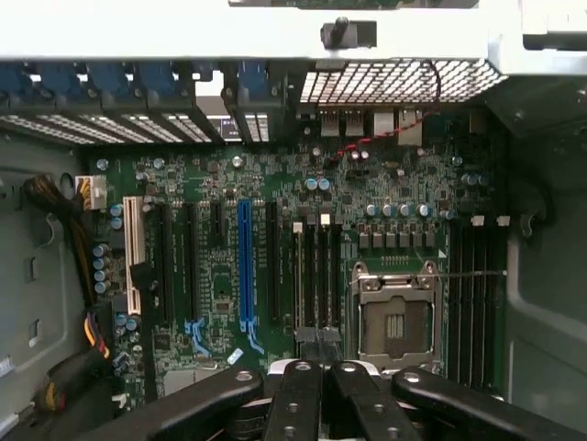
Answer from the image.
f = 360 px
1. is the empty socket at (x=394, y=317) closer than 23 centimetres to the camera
No
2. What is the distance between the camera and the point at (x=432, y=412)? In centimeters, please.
9 centimetres
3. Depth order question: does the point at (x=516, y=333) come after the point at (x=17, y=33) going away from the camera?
Yes
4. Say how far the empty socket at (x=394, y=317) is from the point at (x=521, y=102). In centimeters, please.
17 centimetres
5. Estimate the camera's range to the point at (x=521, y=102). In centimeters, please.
21 centimetres
